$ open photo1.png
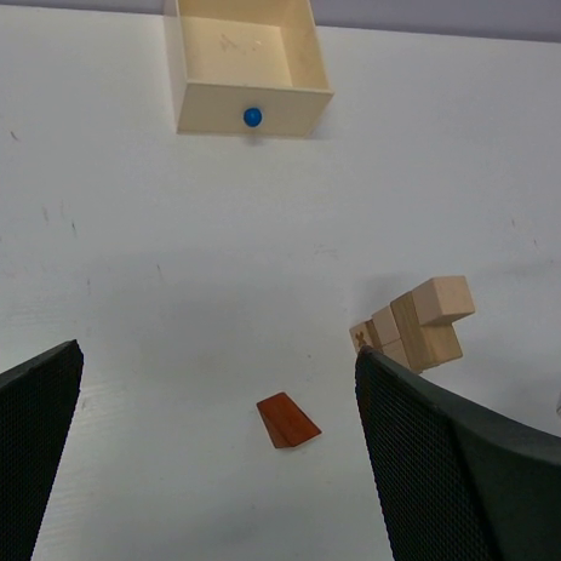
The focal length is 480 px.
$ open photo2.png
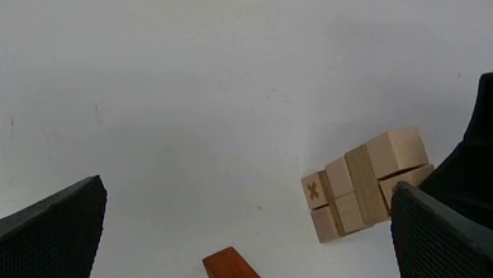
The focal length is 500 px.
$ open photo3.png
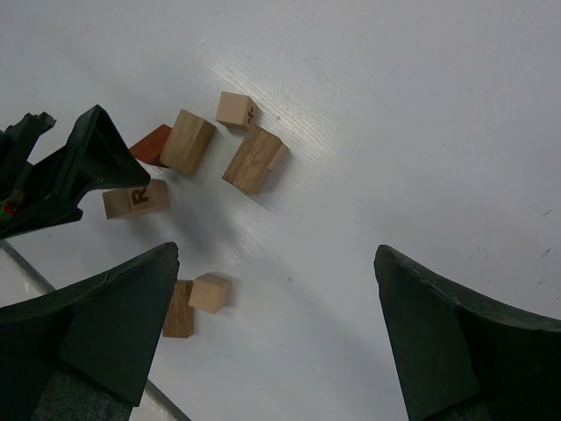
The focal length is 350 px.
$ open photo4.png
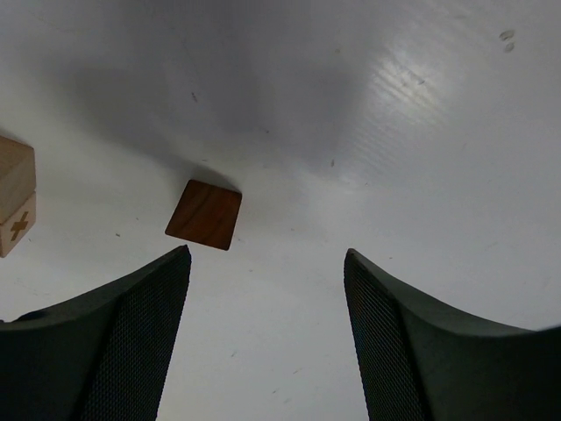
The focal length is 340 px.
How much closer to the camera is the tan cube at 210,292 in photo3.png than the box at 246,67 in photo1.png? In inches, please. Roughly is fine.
8 inches

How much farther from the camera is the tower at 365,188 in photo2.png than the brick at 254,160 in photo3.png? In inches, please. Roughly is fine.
3 inches

